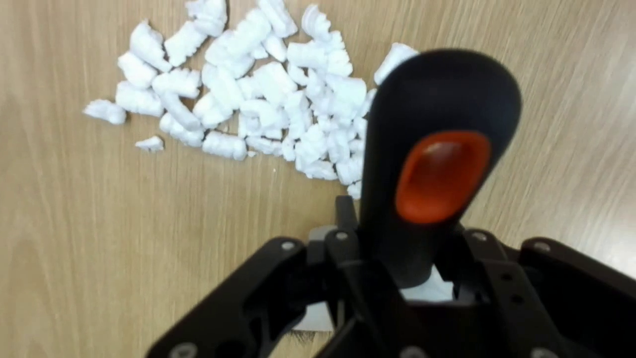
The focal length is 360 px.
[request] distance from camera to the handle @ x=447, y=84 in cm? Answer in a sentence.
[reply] The camera sees the handle @ x=447, y=84 at a depth of 7.8 centimeters.
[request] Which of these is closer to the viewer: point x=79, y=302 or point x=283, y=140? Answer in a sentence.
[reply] The nearer to the camera, of point x=79, y=302 and point x=283, y=140, is point x=283, y=140.
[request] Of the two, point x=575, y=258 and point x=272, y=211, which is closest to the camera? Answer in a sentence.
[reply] Comparing how far point x=575, y=258 and point x=272, y=211 are from the camera, the nearer is point x=575, y=258.
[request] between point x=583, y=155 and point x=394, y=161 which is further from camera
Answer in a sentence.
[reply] Of the pair point x=583, y=155 and point x=394, y=161, the one farther out is point x=583, y=155.
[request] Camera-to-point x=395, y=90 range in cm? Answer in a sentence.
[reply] The distance between the camera and point x=395, y=90 comes out to 8.4 centimeters.
